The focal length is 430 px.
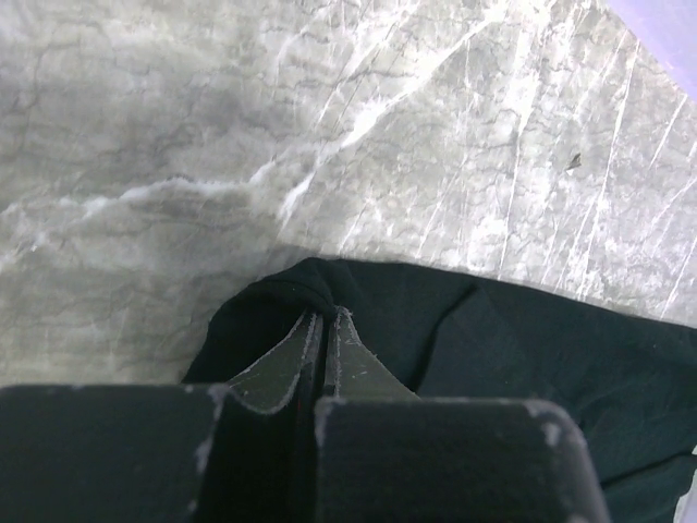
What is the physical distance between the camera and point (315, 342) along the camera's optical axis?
0.109 m

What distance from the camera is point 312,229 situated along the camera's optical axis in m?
0.170

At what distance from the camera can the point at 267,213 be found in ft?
0.518

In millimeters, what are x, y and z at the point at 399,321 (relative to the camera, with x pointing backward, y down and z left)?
(-208, 28, -25)

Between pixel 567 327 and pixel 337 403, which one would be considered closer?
pixel 337 403

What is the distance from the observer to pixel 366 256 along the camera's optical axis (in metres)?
0.188

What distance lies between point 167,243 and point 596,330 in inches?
12.19

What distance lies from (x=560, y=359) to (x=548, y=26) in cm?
21.1

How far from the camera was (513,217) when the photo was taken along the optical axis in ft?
0.787

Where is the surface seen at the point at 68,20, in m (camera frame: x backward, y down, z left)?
(-0.113, -0.066, 0.075)

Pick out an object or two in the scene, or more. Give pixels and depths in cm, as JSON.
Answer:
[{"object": "black cloth", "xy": [316, 295], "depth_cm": 15.5}]

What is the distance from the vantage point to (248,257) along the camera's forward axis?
0.518 ft

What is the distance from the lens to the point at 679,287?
0.410m

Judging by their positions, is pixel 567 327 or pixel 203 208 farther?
pixel 567 327

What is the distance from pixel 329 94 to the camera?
16.1 cm

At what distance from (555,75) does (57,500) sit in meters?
0.272

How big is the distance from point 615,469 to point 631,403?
72 millimetres
